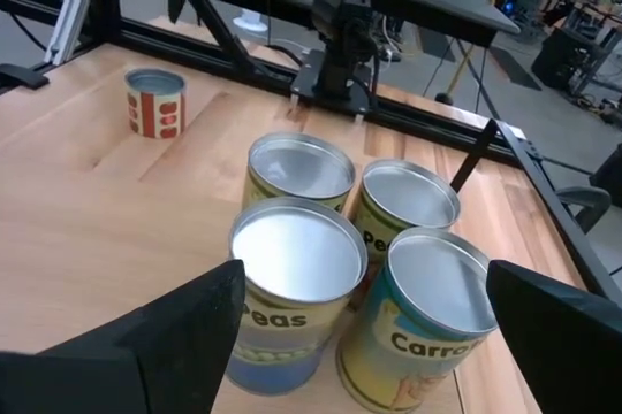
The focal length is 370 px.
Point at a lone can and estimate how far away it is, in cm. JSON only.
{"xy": [156, 101], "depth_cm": 40.8}
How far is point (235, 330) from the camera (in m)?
0.098
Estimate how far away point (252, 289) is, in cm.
16.0
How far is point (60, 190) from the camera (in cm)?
29.2
